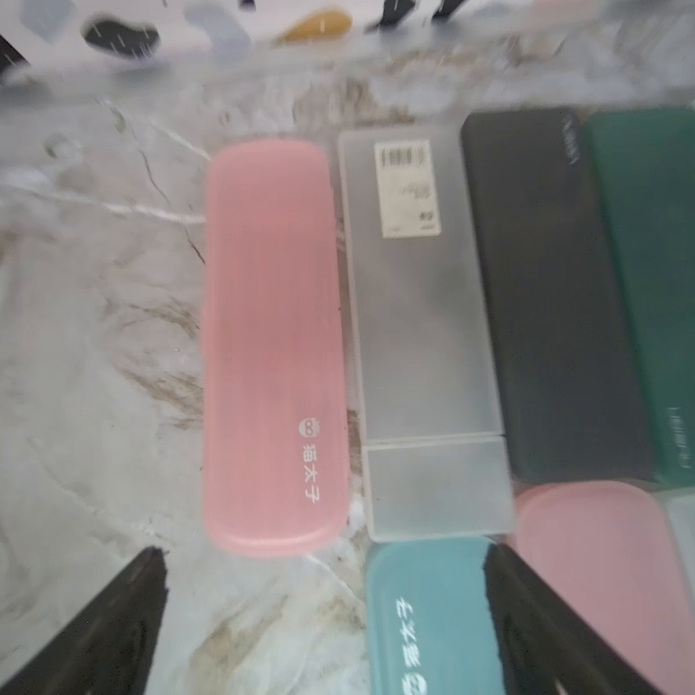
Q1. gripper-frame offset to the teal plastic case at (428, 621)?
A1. right: 47 millimeters, down: 100 millimeters, forward: 47 millimeters

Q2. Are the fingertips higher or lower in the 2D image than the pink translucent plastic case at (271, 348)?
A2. lower

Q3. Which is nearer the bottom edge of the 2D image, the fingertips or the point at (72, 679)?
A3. the point at (72, 679)

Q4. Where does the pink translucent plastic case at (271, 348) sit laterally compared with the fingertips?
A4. left: 31 millimeters

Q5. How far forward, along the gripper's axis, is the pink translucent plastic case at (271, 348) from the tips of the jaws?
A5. roughly 124 millimeters

